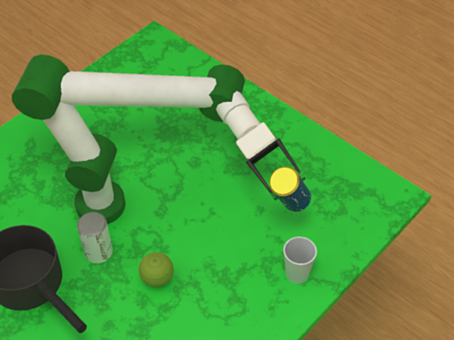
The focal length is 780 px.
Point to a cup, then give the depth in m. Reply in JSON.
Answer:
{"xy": [299, 255], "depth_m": 1.797}

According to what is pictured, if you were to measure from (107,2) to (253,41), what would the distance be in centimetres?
74.3

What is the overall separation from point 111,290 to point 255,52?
194.4 centimetres

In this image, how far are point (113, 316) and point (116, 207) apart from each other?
274mm

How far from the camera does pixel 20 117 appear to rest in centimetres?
211.6

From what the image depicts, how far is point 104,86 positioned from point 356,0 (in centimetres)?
233.8

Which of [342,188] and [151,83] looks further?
[342,188]

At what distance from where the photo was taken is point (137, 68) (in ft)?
7.33

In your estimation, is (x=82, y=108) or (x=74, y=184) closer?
(x=74, y=184)

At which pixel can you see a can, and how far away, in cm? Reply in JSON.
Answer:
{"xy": [95, 237], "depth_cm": 174.3}

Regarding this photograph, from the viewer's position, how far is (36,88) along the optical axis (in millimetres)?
1564

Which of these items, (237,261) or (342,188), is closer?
(237,261)

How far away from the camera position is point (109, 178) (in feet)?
6.05

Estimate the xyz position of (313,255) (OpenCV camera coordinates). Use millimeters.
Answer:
(192, 191, 1752)

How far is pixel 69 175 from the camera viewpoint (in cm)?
176.8

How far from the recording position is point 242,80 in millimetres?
1865

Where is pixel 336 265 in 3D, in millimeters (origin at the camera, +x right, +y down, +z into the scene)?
(255, 222, 1824)

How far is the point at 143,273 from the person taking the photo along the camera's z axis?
5.731 ft

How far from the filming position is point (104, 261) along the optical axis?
1828mm
